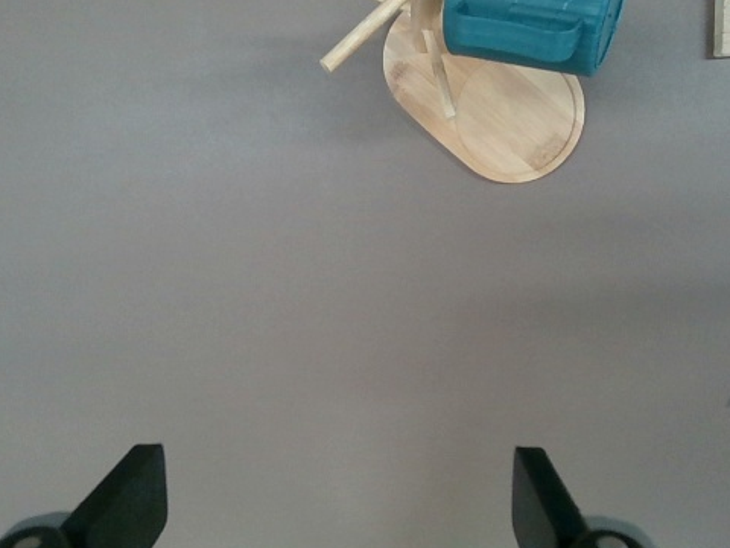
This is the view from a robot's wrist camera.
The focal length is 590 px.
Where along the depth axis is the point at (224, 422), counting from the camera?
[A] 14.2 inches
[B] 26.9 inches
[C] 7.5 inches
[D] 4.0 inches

[B] 26.9 inches

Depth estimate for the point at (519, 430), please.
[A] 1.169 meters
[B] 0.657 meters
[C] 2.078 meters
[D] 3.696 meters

[B] 0.657 meters

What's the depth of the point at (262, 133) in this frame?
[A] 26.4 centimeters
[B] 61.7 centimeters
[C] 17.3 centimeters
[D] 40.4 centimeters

[B] 61.7 centimeters

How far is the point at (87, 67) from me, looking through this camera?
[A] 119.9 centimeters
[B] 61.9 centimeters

[B] 61.9 centimeters

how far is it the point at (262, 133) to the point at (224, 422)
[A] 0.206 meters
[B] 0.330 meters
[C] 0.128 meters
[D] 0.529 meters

[B] 0.330 meters

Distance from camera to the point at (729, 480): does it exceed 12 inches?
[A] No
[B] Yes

[B] Yes

